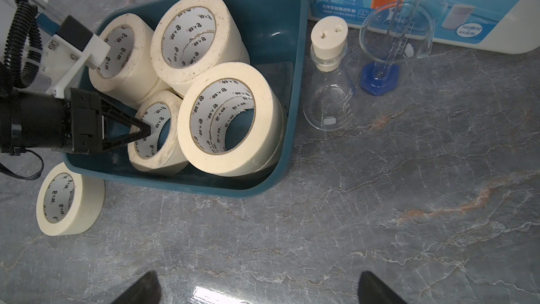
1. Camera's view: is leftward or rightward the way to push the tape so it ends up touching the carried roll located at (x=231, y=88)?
Rightward.
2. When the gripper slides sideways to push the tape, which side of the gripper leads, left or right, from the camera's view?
Left.
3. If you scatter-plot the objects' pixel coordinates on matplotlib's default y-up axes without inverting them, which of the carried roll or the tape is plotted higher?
The tape.
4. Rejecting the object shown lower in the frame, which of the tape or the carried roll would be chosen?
The carried roll.
